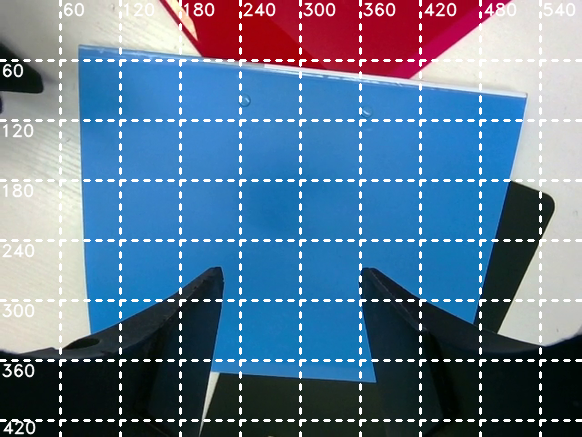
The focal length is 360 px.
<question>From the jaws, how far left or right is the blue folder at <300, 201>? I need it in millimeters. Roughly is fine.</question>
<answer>7 to the right</answer>
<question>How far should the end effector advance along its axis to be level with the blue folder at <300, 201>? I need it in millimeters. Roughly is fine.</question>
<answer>107</answer>
